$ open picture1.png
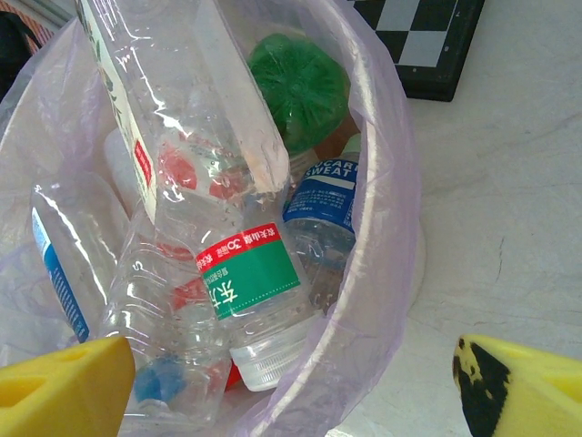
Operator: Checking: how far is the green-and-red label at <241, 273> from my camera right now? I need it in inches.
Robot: 5.3 inches.
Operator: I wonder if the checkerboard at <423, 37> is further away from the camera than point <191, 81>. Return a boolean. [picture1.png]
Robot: True
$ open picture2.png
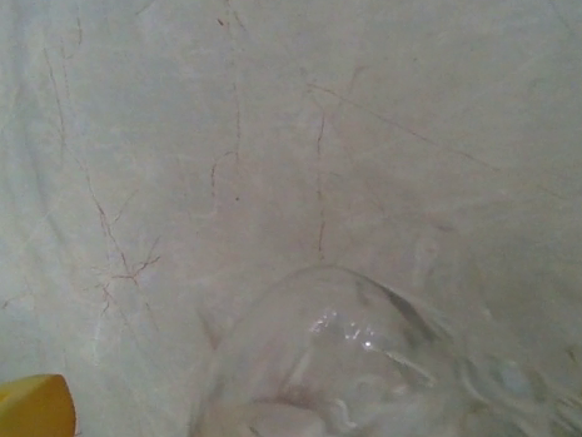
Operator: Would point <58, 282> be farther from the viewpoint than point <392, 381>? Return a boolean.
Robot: True
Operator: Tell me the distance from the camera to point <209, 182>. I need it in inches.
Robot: 4.2 inches.
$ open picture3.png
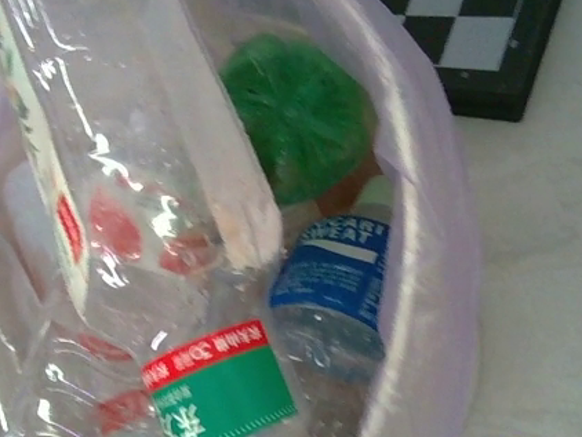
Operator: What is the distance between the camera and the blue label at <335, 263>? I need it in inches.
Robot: 8.2 inches.
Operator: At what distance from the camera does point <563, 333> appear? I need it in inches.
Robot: 14.5 inches.
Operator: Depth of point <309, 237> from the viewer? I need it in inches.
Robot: 8.9 inches.
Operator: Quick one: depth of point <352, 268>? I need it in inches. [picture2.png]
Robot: 3.9 inches.
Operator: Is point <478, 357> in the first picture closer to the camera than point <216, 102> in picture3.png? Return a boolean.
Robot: True
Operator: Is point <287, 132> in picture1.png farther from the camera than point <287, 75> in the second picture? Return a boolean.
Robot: True
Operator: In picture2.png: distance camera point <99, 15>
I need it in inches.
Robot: 4.1 inches.
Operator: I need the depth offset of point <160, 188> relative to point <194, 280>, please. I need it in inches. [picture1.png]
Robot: -1.7 inches.
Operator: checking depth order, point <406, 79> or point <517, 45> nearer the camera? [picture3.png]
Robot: Point <406, 79>.
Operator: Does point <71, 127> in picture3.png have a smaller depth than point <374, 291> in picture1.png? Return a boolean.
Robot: False
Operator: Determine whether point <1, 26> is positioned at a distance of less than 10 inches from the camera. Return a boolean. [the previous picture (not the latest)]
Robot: True
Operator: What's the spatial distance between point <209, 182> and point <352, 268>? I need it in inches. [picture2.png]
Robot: 1.4 inches.
